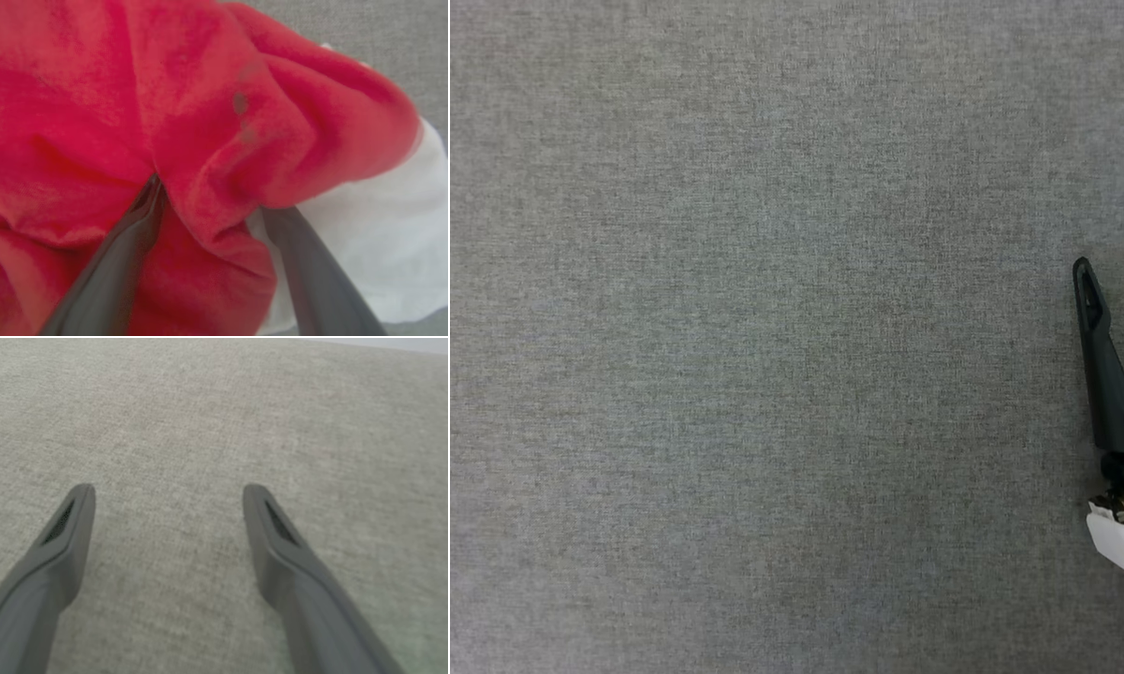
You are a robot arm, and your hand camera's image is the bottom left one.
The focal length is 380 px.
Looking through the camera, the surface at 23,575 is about 3 inches away.
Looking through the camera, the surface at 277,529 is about 4 inches away.
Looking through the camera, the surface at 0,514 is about 4 inches away.
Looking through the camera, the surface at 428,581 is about 4 inches away.
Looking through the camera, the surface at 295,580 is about 3 inches away.
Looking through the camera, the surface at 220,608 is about 4 inches away.
